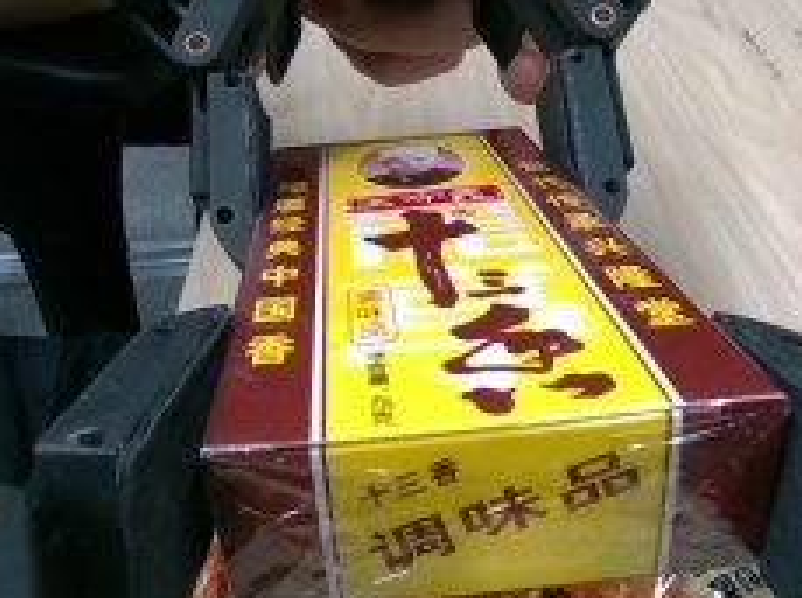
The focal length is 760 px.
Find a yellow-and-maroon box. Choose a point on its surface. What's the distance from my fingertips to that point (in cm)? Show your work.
Where the fingertips would meet: at (452, 349), depth: about 11.2 cm
Yellow-and-maroon box: at (499, 424), depth: about 7.2 cm
Forward = object depth - fingertip depth = 7.2 - 11.2 = -4.0 cm
Right of the fingertips: about 0.1 cm
Down from the fingertips: about 0.5 cm
Straight-line distance = sqrt(forward^2 + right^2 + down^2) = sqrt((-4.0)^2 + 0.1^2 + 0.5^2) = 4.0 cm
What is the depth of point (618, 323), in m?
0.09
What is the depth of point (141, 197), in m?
1.46
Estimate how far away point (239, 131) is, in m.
0.14
